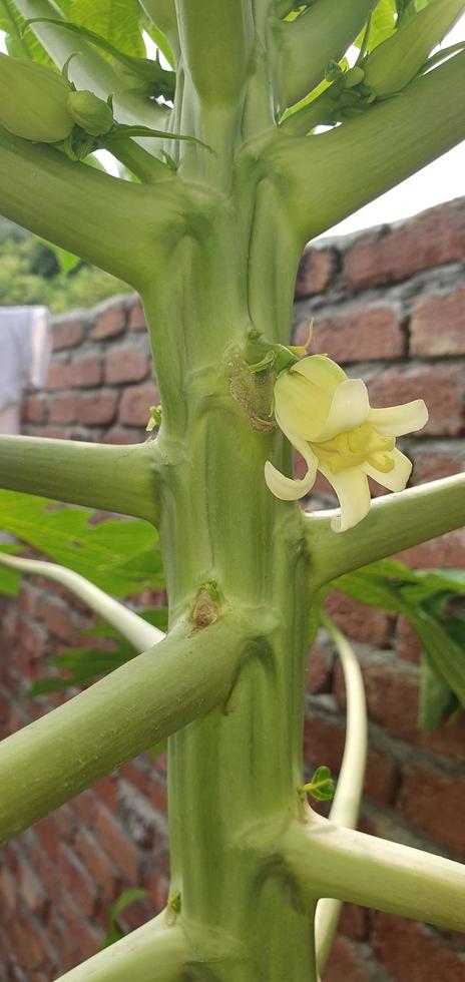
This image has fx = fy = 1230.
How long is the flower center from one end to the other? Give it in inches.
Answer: 1.1
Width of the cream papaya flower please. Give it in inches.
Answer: 2.1
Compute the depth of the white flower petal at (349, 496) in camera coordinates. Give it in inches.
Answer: 16.8
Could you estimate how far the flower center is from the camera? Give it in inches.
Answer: 16.9
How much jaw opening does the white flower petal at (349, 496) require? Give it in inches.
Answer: 0.4
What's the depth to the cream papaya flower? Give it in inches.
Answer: 16.9
